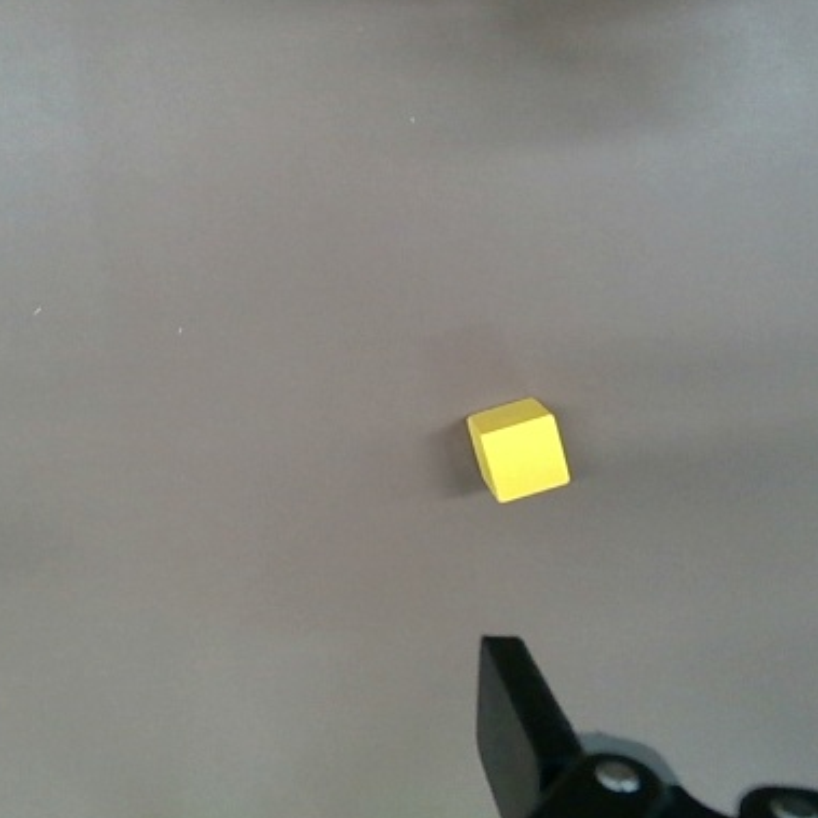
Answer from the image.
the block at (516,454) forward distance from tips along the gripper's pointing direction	37.8 centimetres
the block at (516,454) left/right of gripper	right
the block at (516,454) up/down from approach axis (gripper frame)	5.1 centimetres down
